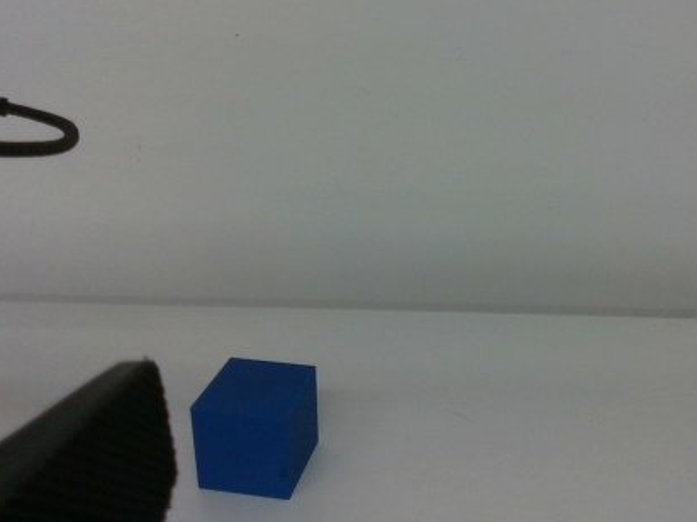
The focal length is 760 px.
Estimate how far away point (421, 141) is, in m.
0.604
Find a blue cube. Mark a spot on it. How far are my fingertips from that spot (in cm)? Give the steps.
Where the fingertips would meet: pixel (475, 427), depth ≈ 11.9 cm
Blue cube: pixel (256, 405), depth ≈ 40.6 cm
Ahead = object depth − fingertip depth = 40.6 − 11.9 = 28.7 cm
Right of the fingertips ≈ -9.8 cm
Down from the fingertips ≈ 6.6 cm
Distance = √(ahead² + right² + down²) = √(28.7² + (-9.8)² + 6.6²) = 31.0 cm
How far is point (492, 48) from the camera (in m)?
0.576
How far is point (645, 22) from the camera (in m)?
0.567
